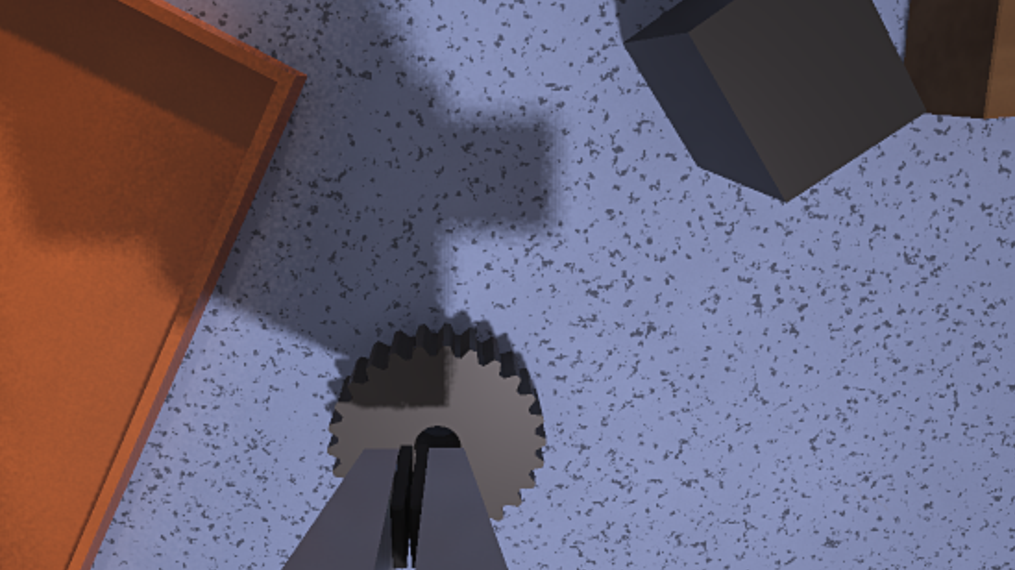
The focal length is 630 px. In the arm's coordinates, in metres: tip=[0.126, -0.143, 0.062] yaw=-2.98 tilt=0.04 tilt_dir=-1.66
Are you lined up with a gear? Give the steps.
Gear: pixel (446, 398)
Going straight down, the gripper lands at: (422, 412)
Gap right in the image ≈ 0.006 m
Gap up in the image ≈ 0.003 m
Image right, in the arm's axes = (cos(yaw), sin(yaw)) = (cos(-2.98), sin(-2.98)) = (-0.987, -0.161)
Image up, in the arm's axes = (-sin(yaw), cos(yaw)) = (0.161, -0.987)
Move = gap right · image right + gap up · image up = 0.006 · (-0.987, -0.161) + 0.003 · (0.161, -0.987) = (-0.005, -0.004) m
New position = tip + move = (0.126, -0.143) + (-0.005, -0.004) = (0.121, -0.147) m
Distance to move = √((-0.005)² + (-0.004)²) = 0.006 m
Lined up (within 0.02 m)? 0.006 < 0.02, so yes
